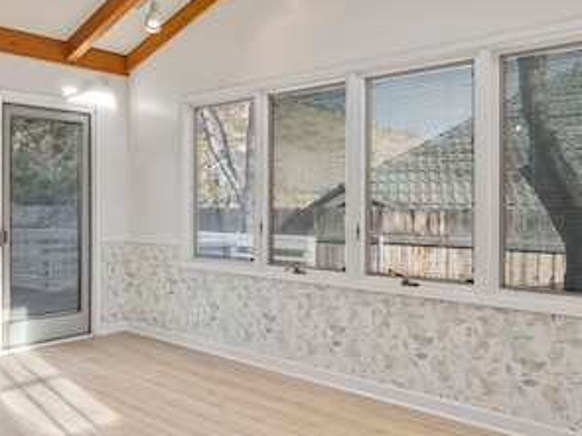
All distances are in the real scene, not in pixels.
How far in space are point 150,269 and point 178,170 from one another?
95 centimetres

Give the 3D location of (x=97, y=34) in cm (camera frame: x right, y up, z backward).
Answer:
(-156, 149, -439)

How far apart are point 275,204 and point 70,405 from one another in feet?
6.71

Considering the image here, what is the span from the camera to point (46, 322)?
4568 millimetres

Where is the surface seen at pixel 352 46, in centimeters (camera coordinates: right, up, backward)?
(36, 112, -391)

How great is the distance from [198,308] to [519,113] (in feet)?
8.83

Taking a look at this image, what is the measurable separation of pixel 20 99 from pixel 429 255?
3.21 metres

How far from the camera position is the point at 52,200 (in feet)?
15.1

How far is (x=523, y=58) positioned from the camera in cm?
346

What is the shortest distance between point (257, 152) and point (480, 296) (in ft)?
5.97

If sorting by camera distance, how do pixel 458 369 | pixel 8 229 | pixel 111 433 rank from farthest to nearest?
pixel 8 229 → pixel 458 369 → pixel 111 433

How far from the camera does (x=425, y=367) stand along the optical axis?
368 centimetres

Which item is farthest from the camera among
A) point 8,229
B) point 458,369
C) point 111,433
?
point 8,229

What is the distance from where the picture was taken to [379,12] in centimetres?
379

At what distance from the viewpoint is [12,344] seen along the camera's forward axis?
431cm

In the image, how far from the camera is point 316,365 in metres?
4.11

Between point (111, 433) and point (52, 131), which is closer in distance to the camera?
point (111, 433)

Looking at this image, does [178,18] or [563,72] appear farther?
[178,18]

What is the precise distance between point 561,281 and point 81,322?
11.7 feet

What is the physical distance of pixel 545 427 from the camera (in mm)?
3336

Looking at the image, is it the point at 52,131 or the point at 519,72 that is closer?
the point at 519,72

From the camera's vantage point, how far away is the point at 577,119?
336 cm

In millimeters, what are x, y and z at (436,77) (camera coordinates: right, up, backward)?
(826, 847, -3729)
